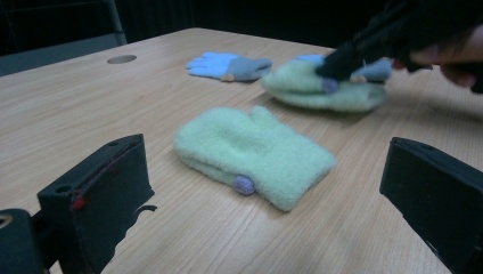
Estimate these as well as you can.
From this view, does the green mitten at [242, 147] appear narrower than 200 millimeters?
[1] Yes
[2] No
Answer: 1
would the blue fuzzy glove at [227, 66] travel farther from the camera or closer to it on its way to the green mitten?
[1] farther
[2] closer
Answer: 2
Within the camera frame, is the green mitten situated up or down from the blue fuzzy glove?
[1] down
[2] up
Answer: 1
